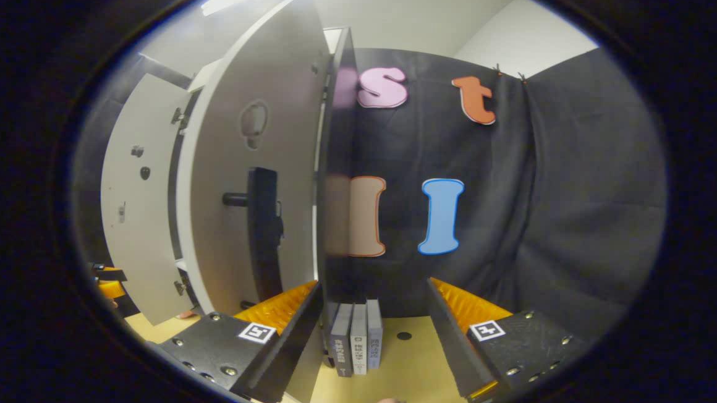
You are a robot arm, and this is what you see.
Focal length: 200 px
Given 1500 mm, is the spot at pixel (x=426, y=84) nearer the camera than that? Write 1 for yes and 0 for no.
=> 1
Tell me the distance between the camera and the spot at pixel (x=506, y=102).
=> roughly 589 mm
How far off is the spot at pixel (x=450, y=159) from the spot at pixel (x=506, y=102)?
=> roughly 458 mm
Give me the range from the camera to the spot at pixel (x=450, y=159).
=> roughly 645 mm
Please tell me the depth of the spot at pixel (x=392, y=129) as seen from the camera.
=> roughly 649 mm
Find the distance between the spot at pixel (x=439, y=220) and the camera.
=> roughly 668 mm
